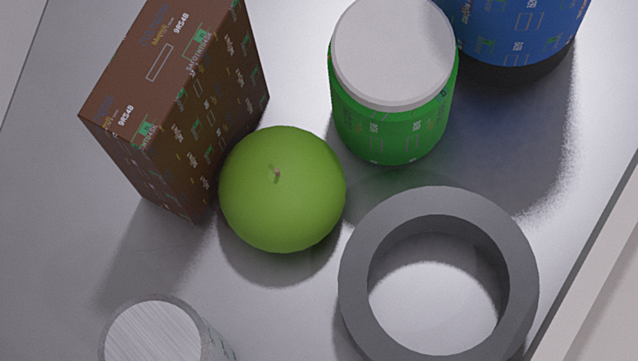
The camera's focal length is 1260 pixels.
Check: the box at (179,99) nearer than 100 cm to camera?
yes
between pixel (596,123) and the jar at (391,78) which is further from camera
pixel (596,123)
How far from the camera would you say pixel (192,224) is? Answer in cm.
~73.4 cm
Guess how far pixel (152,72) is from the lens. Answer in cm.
~58.0 cm
